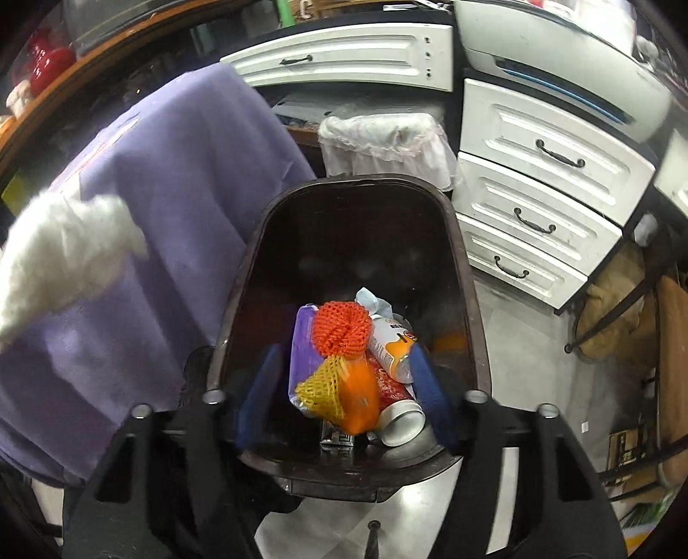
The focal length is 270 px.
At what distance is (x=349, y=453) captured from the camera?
10.98 inches

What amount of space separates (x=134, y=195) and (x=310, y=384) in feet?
0.817

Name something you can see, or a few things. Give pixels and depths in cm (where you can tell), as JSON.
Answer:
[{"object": "yellow net", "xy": [320, 389]}, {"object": "bin", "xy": [357, 189], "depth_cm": 29.9}, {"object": "orange peel", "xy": [359, 398], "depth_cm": 27.5}, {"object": "orange-red net", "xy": [342, 329]}]

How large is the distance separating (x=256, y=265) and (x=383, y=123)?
466 millimetres

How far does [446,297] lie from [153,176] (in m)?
0.261

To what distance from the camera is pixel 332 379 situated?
28.3cm

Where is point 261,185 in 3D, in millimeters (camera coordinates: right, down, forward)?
(-98, -110, 288)

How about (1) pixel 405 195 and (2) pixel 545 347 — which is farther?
(2) pixel 545 347

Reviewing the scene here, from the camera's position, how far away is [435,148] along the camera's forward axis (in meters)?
0.492

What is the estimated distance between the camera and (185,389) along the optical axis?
164 mm

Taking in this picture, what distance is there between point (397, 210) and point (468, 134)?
325mm

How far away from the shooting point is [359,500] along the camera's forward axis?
128mm

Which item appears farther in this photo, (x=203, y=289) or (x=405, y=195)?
(x=405, y=195)

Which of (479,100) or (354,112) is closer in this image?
(479,100)

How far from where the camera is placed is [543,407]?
6.2 centimetres

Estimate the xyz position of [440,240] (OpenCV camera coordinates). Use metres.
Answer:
(0.098, -0.039, 0.255)

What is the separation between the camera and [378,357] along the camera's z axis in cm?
34.5

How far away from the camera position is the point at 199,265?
7.18 inches
